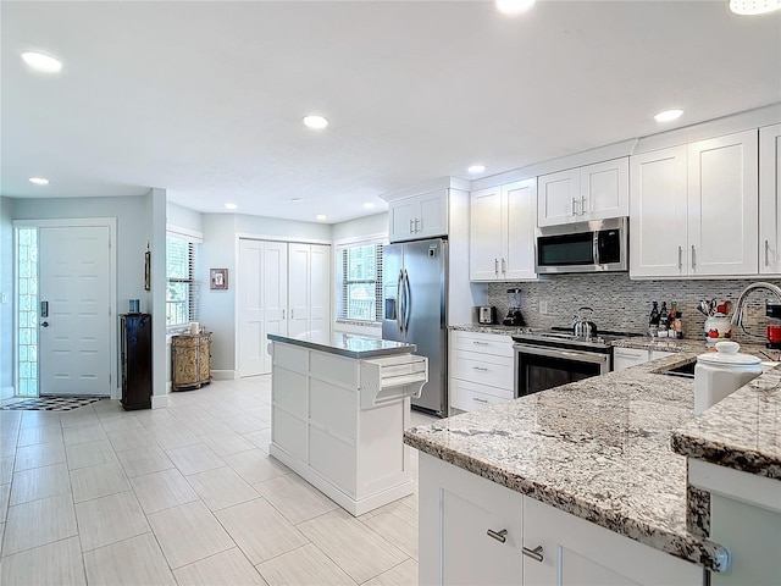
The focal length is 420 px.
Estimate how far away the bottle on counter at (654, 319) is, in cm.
342.2
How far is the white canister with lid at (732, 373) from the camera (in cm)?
121.4
